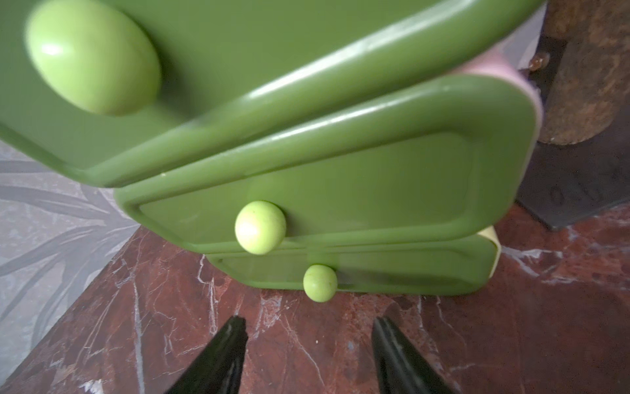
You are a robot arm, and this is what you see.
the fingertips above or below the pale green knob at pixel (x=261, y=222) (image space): Below
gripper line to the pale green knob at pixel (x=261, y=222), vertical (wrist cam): Up by 1.4 inches
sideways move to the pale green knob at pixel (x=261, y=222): Left by 0.8 inches
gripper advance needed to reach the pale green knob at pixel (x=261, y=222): 0.8 inches
